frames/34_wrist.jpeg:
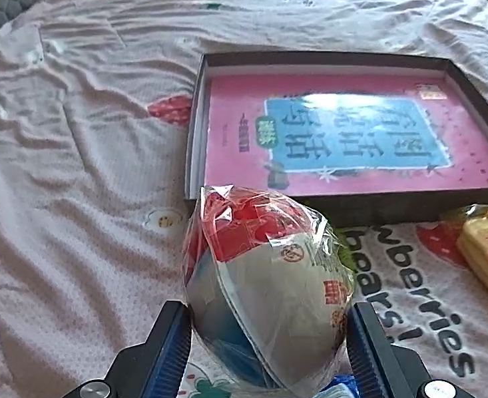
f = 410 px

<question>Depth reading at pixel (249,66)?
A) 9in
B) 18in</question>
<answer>B</answer>
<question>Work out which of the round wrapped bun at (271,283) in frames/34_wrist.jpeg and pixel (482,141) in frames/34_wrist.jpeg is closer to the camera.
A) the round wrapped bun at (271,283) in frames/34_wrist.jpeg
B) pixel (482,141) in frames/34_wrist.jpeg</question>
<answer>A</answer>
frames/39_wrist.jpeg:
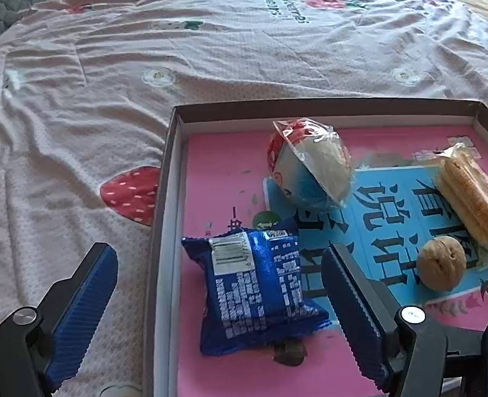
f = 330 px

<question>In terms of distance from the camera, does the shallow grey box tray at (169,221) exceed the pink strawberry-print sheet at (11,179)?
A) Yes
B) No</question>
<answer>B</answer>
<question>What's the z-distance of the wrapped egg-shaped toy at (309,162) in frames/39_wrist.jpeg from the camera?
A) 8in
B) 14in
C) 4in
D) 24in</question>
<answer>A</answer>
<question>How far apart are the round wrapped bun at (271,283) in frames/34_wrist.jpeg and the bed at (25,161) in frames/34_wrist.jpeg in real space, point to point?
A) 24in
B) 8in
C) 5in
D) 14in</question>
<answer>D</answer>
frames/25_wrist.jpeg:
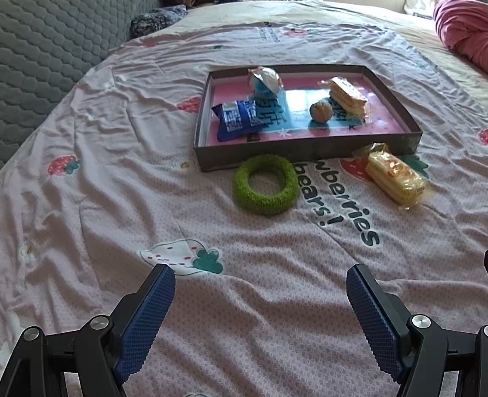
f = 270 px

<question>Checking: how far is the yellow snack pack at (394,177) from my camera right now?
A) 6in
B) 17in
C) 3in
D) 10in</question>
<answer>D</answer>
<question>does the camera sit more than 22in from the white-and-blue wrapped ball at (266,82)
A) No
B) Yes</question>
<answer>A</answer>
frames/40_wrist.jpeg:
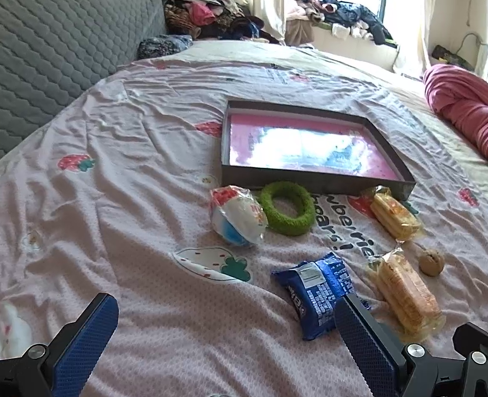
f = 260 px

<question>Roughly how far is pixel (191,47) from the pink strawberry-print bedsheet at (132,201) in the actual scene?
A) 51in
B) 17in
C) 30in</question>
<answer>A</answer>
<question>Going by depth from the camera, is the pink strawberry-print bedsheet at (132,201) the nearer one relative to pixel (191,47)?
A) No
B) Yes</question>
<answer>B</answer>
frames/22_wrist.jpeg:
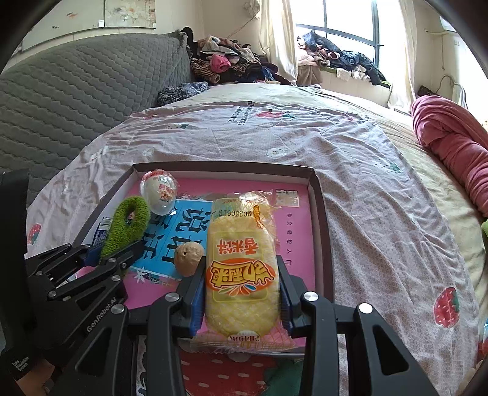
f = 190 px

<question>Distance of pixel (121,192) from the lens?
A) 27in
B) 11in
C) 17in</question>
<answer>B</answer>
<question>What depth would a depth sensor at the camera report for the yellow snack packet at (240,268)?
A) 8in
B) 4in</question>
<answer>B</answer>
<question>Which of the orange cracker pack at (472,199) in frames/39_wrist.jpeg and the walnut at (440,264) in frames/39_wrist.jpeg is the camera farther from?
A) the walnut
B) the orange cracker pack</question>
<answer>B</answer>
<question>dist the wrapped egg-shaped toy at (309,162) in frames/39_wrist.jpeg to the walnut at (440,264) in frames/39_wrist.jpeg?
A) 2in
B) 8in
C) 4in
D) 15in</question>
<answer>C</answer>
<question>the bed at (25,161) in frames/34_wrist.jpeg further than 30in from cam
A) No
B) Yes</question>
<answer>A</answer>
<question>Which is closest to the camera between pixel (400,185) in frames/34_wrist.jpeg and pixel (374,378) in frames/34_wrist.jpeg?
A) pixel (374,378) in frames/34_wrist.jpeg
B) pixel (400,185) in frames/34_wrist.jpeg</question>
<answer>A</answer>
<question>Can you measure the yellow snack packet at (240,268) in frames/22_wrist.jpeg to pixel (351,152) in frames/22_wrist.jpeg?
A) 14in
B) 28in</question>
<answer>A</answer>
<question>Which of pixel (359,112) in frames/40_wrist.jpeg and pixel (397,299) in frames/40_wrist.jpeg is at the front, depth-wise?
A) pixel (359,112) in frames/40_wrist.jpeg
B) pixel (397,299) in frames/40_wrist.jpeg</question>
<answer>B</answer>
